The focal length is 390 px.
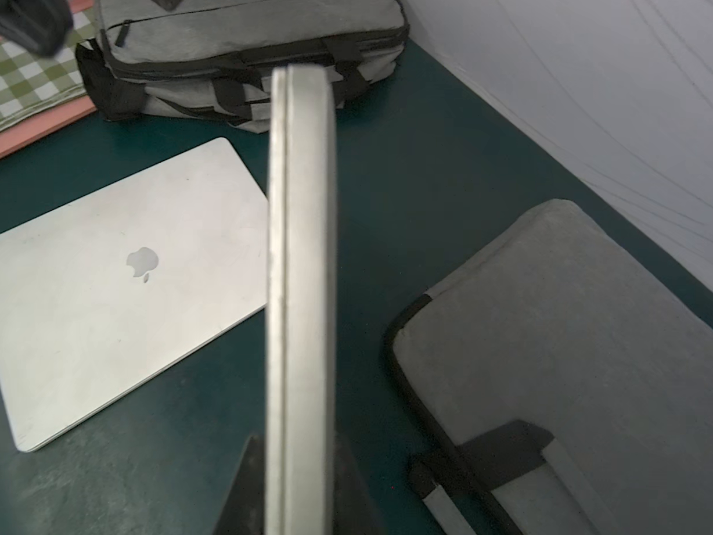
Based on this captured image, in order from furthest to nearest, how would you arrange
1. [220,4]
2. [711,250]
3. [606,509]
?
[711,250] > [220,4] > [606,509]

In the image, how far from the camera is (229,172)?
1.527ft

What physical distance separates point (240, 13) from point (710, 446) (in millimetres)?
653

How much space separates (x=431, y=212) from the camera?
1.694ft

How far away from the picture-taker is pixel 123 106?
1.403 ft

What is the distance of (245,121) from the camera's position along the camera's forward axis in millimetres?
484

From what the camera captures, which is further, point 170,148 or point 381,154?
point 381,154

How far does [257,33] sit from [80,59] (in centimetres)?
23.7

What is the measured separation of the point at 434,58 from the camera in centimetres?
65.2

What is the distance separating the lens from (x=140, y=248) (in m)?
0.399

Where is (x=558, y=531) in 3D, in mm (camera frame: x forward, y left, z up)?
(381, -163, -204)

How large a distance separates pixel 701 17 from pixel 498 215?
24.2 centimetres

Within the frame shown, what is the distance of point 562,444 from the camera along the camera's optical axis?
40.4cm

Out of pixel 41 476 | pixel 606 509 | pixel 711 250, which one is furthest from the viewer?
pixel 711 250

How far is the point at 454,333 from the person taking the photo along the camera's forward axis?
0.419 metres

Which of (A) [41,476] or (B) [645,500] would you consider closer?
(A) [41,476]

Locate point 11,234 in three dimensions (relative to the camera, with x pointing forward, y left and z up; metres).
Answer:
(0.370, 0.381, 0.033)

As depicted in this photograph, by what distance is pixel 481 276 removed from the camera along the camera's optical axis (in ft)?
1.483

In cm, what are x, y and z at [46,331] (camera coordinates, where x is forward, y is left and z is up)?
(34.2, 30.6, -6.0)

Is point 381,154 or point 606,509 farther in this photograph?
point 381,154

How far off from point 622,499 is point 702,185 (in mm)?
321

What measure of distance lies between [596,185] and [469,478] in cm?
39.9

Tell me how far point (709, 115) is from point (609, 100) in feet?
0.289
